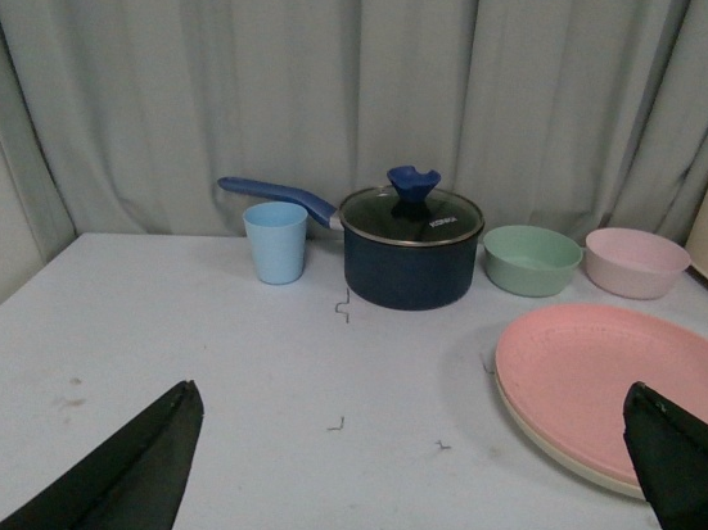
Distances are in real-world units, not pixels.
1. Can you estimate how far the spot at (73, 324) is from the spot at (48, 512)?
56.8 centimeters
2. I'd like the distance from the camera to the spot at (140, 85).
61.1 centimeters
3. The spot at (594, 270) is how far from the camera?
64.5 centimeters
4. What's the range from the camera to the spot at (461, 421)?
43.9 centimeters
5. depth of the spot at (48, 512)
6.5 centimeters
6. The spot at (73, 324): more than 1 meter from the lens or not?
no
